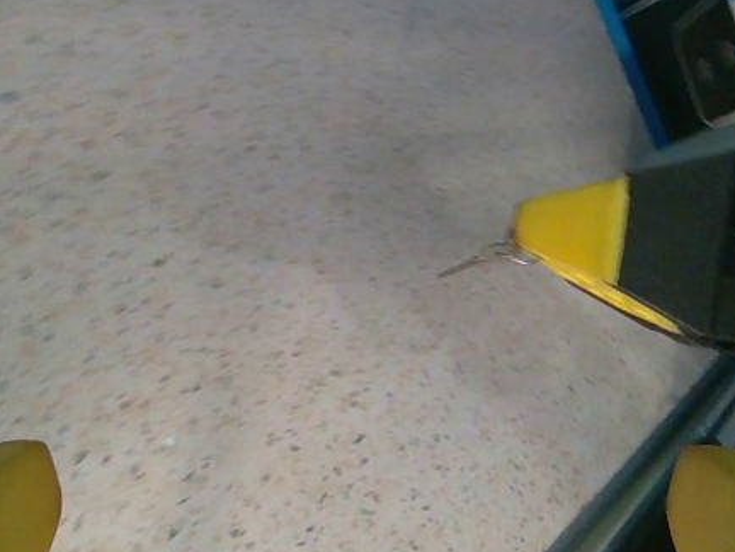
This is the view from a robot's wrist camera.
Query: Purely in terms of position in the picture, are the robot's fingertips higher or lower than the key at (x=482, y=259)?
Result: lower
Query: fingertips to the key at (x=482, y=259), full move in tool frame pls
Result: 6.8cm right, then 11.0cm down, then 26.5cm forward
